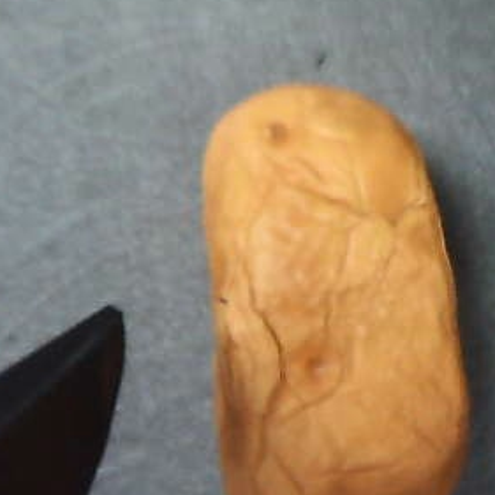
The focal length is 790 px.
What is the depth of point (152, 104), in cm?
20.5
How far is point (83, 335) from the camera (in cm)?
10.9
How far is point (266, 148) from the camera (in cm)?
15.8
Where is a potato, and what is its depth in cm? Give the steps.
Location: (333, 317)
Edges: (214, 328), (454, 310)
Span in the image = sqrt((454 - 214)^2 + (328 - 310)^2) = 241 px
Physical span ≈ 4.5 cm
Depth = focal length * physical span / span in the image = 790 * 4.5 / 241 = 14.8 cm
